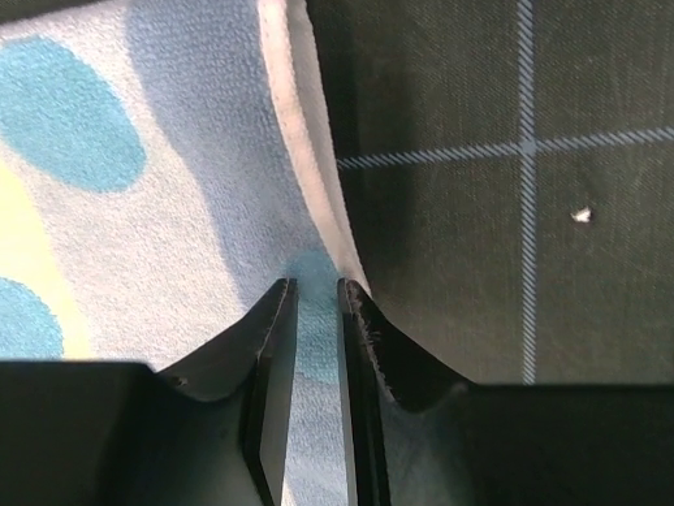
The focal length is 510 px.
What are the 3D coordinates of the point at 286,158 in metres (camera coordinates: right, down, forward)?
(-0.013, -0.024, 0.129)

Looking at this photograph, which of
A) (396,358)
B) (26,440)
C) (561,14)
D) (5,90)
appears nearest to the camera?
(26,440)

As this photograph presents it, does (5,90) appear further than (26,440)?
Yes

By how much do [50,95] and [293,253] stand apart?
0.078 meters

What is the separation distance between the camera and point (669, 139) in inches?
4.69

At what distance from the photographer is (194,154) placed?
135mm

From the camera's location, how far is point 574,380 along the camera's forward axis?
0.152 metres

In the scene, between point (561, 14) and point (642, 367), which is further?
point (642, 367)

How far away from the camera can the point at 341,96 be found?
0.428ft

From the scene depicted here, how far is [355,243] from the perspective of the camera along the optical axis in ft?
0.485

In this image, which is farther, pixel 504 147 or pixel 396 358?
pixel 504 147

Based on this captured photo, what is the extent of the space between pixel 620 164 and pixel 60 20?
0.473 ft

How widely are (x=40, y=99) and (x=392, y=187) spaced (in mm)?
98

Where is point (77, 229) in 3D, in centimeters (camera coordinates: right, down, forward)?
(-8.1, -0.7, 15.6)

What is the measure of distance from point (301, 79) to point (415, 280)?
6.5cm

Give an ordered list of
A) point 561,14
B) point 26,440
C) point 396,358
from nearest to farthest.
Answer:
point 26,440 → point 396,358 → point 561,14

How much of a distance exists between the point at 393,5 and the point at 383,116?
0.087 feet

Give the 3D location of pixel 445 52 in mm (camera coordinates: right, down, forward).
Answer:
(26, -48, 121)

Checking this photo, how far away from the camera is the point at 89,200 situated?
0.150m

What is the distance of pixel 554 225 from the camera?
13.4 centimetres

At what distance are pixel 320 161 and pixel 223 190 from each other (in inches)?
1.16

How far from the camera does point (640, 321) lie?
140 mm

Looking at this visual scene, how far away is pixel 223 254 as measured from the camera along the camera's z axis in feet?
0.493
